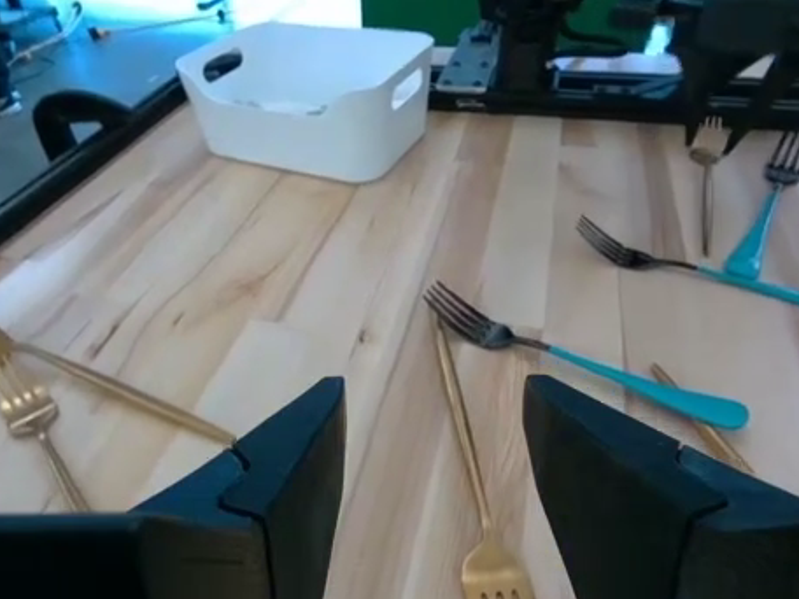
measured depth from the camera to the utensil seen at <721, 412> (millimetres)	274
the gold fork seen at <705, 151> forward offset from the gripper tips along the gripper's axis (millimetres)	338
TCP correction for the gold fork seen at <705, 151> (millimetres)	229 right / 19 up
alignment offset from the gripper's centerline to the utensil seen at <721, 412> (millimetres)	154 right / 88 down
